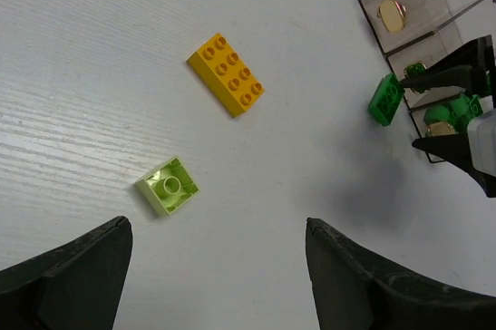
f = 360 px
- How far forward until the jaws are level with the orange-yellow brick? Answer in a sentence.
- Ignoring sideways offset, the orange-yellow brick is ahead of the fingertips along the gripper's pointing direction by 17.5 cm.
